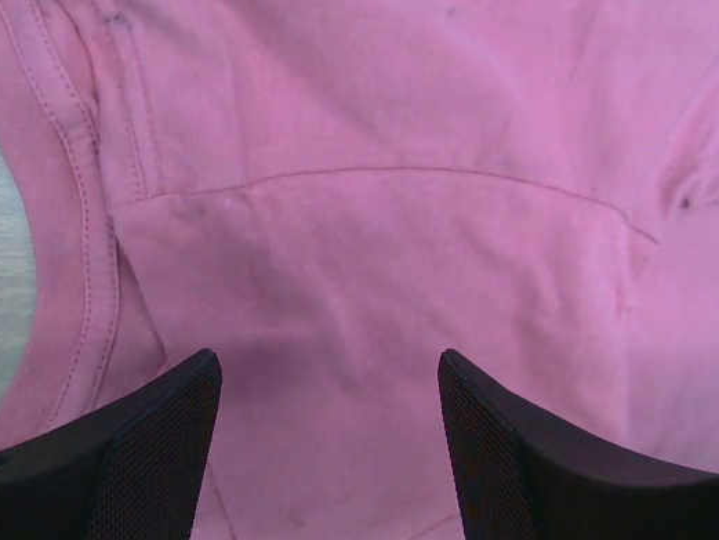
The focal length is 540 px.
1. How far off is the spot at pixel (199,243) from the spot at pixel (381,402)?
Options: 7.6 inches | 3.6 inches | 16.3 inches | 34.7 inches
3.6 inches
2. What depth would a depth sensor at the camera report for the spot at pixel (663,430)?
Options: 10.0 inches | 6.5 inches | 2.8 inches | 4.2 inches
10.0 inches
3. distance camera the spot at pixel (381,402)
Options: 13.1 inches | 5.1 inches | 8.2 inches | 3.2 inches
8.2 inches
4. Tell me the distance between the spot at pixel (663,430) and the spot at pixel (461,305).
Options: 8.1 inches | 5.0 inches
5.0 inches
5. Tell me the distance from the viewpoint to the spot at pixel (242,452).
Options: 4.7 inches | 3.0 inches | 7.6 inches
7.6 inches
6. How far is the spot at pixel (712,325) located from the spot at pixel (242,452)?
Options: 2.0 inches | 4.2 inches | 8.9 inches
8.9 inches
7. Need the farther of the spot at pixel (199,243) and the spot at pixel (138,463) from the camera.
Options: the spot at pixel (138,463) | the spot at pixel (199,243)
the spot at pixel (199,243)
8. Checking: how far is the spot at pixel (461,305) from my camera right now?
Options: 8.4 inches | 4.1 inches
8.4 inches
